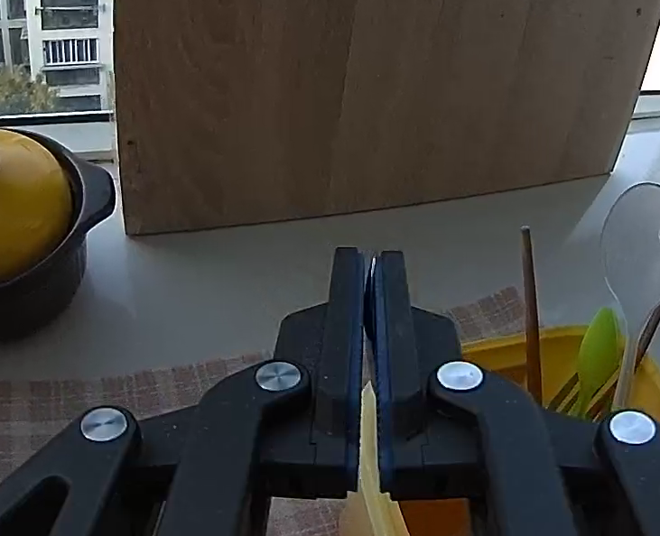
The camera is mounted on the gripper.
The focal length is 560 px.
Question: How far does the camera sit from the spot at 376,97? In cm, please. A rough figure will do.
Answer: around 43 cm

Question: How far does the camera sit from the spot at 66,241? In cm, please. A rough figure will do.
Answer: around 31 cm

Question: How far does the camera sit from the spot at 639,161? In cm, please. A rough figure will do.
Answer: around 66 cm

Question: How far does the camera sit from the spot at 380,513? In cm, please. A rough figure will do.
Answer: around 18 cm

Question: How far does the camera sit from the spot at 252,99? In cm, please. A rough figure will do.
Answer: around 39 cm

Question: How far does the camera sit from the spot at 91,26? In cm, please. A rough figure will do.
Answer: around 43 cm

